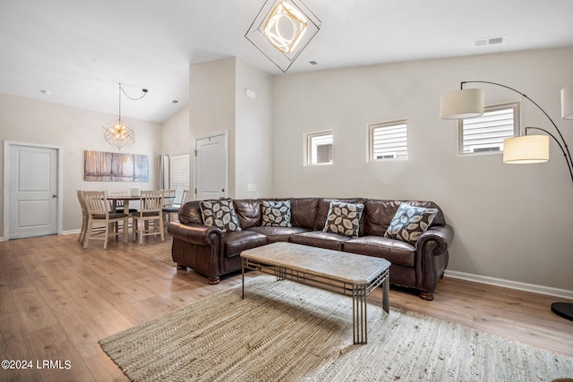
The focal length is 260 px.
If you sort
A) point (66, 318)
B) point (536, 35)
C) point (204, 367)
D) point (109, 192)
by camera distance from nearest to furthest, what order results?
point (204, 367) < point (66, 318) < point (536, 35) < point (109, 192)

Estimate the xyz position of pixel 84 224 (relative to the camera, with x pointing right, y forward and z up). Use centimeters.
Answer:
(-394, 500, -66)

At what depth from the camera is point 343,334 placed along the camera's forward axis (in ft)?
6.36

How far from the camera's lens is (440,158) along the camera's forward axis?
11.0ft

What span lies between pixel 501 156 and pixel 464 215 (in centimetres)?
79

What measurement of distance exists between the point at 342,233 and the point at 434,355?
184 cm

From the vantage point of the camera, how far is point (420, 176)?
11.5 feet

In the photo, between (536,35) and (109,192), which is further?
(109,192)

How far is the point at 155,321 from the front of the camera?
2107 millimetres

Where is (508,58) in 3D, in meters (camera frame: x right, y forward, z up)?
(2.56, 2.94, 1.52)

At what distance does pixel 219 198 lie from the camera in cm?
452

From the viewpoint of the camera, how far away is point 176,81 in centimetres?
554

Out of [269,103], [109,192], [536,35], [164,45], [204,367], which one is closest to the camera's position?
[204,367]

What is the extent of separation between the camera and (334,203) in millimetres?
3775

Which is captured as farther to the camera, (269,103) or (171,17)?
(269,103)

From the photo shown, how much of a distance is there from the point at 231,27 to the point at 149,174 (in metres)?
5.43

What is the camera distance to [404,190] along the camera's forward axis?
363 centimetres

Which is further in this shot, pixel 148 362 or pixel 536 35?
pixel 536 35

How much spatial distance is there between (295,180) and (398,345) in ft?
10.7

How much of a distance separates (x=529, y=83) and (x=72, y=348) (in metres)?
4.89

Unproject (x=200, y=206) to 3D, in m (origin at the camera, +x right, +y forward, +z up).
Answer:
(-1.16, 3.47, -0.21)

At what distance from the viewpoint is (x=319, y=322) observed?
2111 mm

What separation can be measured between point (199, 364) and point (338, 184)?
3.21 m
